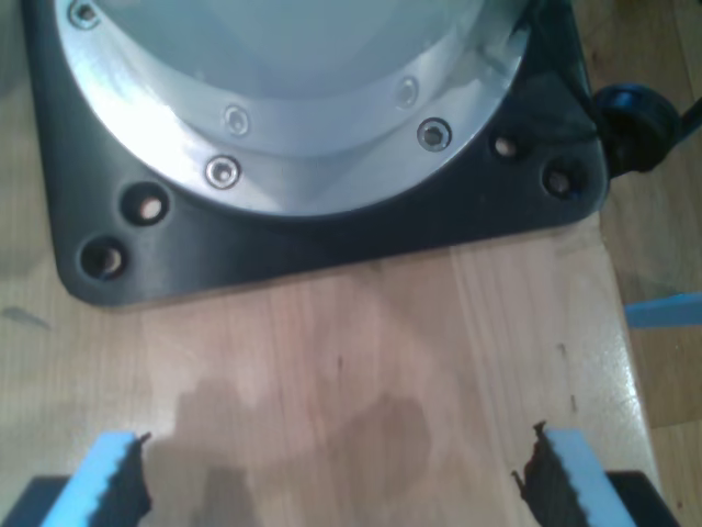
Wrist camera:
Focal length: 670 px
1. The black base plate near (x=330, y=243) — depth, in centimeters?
It's about 16.3 centimeters away.
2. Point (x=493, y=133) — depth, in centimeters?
It's about 16.5 centimeters away.
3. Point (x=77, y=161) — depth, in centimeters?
It's about 17.7 centimeters away.
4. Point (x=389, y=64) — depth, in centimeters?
It's about 9.7 centimeters away.
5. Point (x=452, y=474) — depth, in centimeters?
It's about 17.6 centimeters away.
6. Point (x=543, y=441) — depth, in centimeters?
It's about 12.2 centimeters away.
